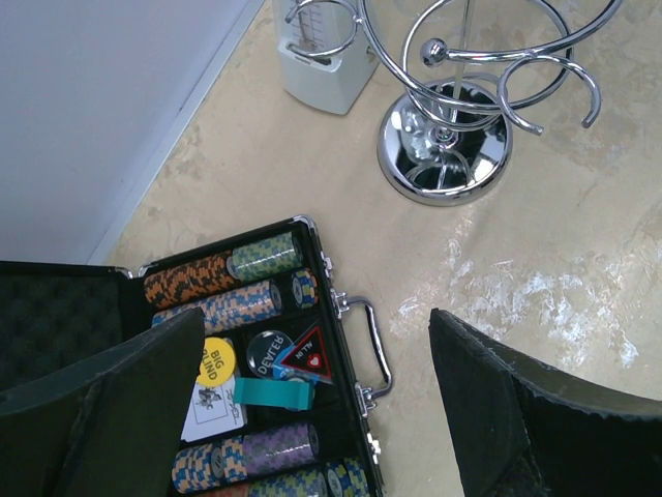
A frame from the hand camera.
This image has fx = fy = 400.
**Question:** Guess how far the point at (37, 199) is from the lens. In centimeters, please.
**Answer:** 43.4

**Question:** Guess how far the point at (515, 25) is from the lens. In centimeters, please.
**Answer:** 47.5

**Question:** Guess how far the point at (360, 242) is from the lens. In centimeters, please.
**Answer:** 45.0

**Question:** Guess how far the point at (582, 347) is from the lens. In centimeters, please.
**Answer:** 38.9

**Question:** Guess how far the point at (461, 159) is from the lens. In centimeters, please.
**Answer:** 42.9

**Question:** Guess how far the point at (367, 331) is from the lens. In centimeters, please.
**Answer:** 42.5

